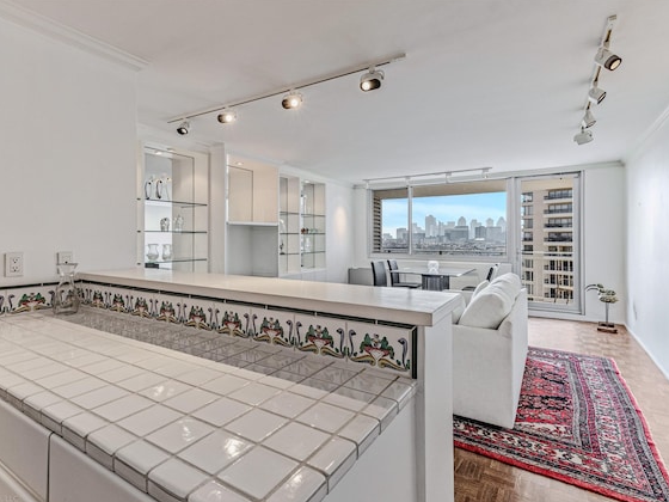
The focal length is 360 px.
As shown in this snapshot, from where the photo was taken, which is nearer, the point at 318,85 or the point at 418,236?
the point at 318,85

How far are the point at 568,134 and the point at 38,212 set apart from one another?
4613 mm

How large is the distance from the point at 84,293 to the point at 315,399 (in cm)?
160

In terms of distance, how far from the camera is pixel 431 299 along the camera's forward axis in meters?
1.20

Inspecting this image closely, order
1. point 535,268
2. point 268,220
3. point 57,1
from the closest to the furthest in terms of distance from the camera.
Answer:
point 57,1 → point 268,220 → point 535,268

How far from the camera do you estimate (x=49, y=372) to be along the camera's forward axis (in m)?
1.01

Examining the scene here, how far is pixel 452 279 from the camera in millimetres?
6483

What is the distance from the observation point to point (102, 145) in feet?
6.66

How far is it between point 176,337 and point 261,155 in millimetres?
3750

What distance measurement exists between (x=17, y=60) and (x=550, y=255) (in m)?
6.82

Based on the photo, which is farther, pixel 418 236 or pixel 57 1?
pixel 418 236

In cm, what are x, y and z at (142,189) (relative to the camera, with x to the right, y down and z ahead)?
(-182, -58, 338)

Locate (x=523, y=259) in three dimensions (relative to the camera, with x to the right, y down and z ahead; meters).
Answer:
(3.17, 0.15, 6.25)

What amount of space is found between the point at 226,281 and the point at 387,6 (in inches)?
58.4

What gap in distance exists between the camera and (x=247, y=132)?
12.2ft

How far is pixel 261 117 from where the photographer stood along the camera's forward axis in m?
3.29

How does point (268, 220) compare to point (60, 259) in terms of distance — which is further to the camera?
point (268, 220)

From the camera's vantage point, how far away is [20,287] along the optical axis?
1.69 metres

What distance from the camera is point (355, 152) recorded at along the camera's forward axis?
466cm

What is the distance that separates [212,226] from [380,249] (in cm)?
418

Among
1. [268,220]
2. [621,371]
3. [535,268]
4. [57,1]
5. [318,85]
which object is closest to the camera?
[57,1]

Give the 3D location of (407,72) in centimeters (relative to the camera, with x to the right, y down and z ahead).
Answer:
(48, -117, 241)

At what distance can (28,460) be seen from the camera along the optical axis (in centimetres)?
82
